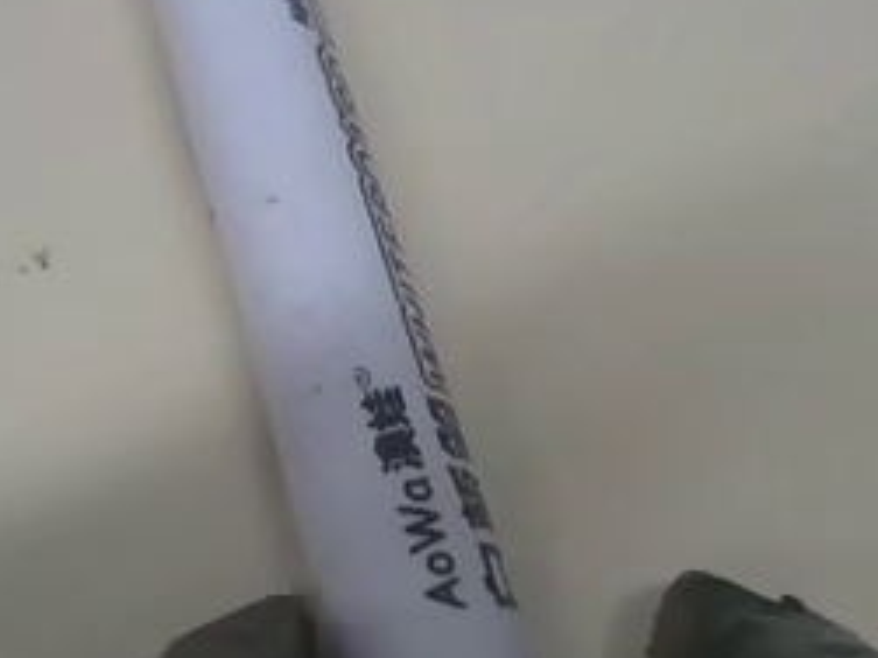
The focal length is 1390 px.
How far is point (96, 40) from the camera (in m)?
0.136
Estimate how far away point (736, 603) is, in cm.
10.7
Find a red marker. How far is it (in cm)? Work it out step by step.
Location: (383, 474)
Edge pixels: (312, 563), (487, 512)
Apparent span = sqrt((487 - 312)^2 + (563 - 512)^2) = 182 px
Real span: about 1.3 cm
Depth = focal length * real span / apparent span = 1390 * 1.3 / 182 = 9.9 cm
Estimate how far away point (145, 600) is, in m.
0.111
